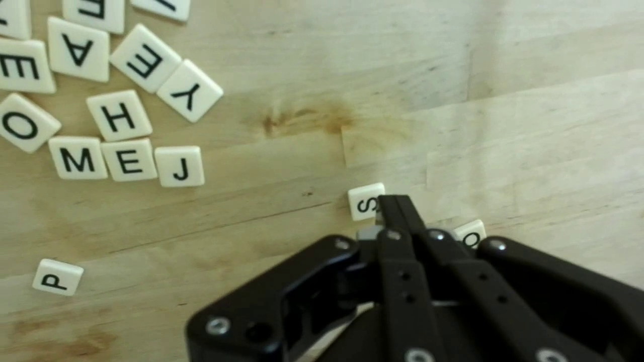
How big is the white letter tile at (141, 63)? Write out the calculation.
Physical span ~ 1.9 cm
Edges: (130, 78), (161, 40)
Span in pixels = sqrt((161 - 130)**2 + (78 - 40)**2) = 49 px
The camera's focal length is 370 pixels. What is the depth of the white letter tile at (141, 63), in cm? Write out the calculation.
Depth = focal length * physical span / span in pixels = 370 * 1.9 / 49 = 14.3 cm
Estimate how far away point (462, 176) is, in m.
0.196
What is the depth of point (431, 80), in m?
0.165
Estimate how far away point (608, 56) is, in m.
0.172
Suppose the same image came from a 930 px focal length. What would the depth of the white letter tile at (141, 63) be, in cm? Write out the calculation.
Depth = focal length * physical span / span in pixels = 930 * 1.9 / 49 = 36.1 cm
